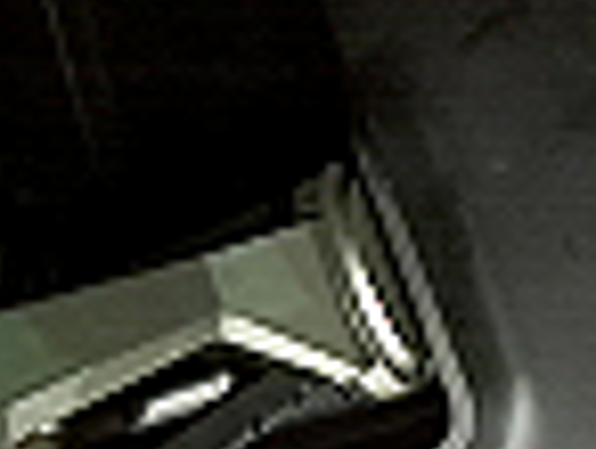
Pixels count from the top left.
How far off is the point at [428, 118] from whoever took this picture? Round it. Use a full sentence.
The distance between the lens and the point at [428, 118] is 16 inches.
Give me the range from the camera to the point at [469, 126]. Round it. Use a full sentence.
The z-distance from the camera to the point at [469, 126] is 16 inches.
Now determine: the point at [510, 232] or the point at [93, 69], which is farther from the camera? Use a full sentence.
Ranking the point at [510, 232] and the point at [93, 69] by depth, the farther comes out as the point at [93, 69].
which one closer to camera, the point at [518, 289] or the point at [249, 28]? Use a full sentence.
Checking the point at [518, 289] against the point at [249, 28], the one with less depth is the point at [518, 289].
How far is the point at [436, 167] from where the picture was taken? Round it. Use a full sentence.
The estimated depth of the point at [436, 167] from the camera is 16 inches.
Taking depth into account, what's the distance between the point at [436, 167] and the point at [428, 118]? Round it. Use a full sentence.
From the point at [436, 167] to the point at [428, 118] it is 1 inch.
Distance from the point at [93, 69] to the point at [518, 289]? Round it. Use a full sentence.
Measured in 3D, the distance from the point at [518, 289] to the point at [93, 69] is 13 inches.
